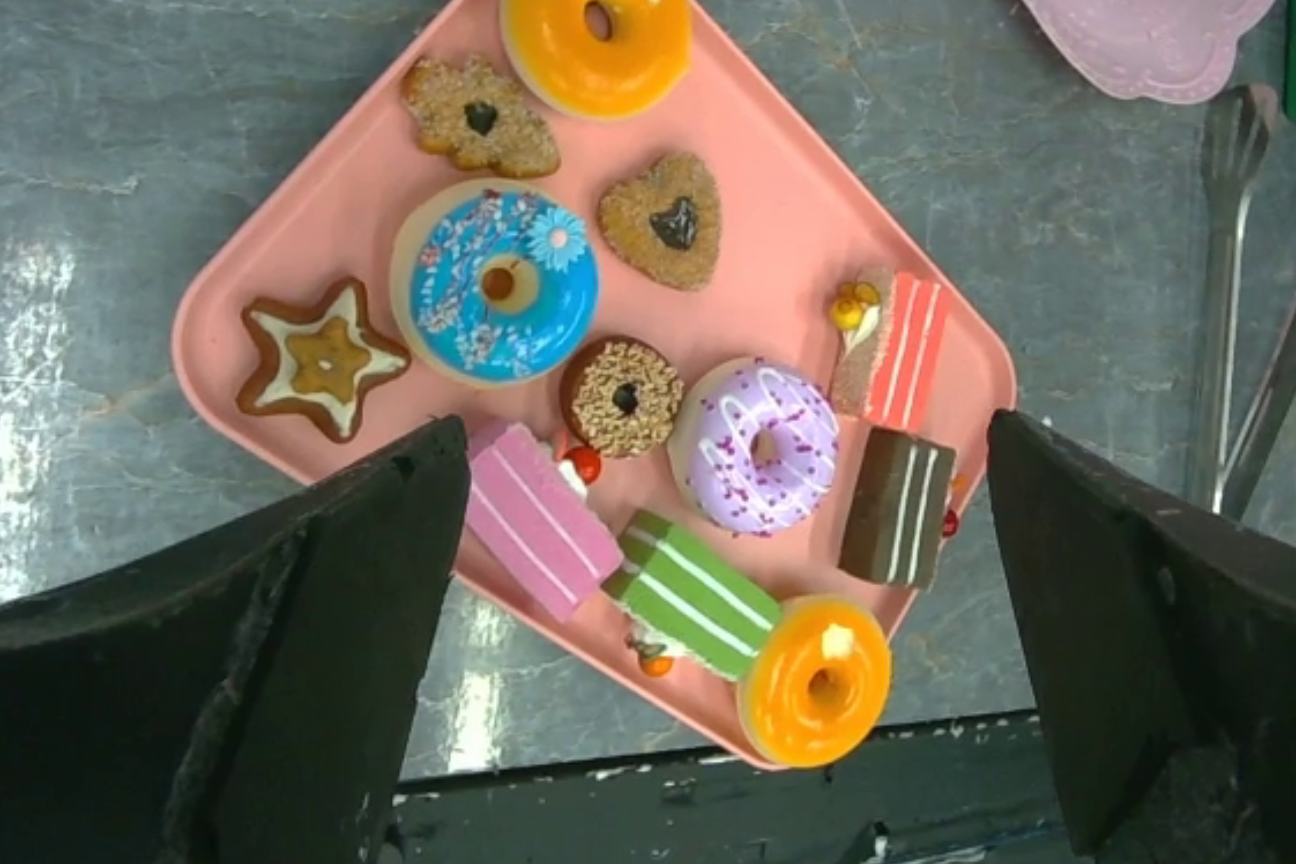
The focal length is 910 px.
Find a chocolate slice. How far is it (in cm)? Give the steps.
Location: (899, 502)
Opposite edges: (883, 584), (914, 437)
Span in the image = √((914 - 883)² + (584 - 437)²) = 150 px
Actual span ≈ 6.4 cm
Distance = focal length × actual span / span in the image = 910 × 6.4 / 150 = 38.8 cm
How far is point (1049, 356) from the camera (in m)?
0.472
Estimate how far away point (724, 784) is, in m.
0.377
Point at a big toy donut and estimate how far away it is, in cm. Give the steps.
Location: (751, 447)
Opposite edges: (725, 525), (787, 368)
Span in the image = √((787 - 725)² + (525 - 368)²) = 169 px
Actual span ≈ 6.4 cm
Distance = focal length × actual span / span in the image = 910 × 6.4 / 169 = 34.5 cm
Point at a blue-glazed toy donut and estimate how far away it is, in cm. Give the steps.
Location: (495, 273)
Opposite edges: (391, 282), (597, 282)
Span in the image = 597 - 391 = 206 px
Actual span ≈ 6.6 cm
Distance = focal length × actual span / span in the image = 910 × 6.6 / 206 = 29.2 cm
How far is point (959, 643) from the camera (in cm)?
44.5
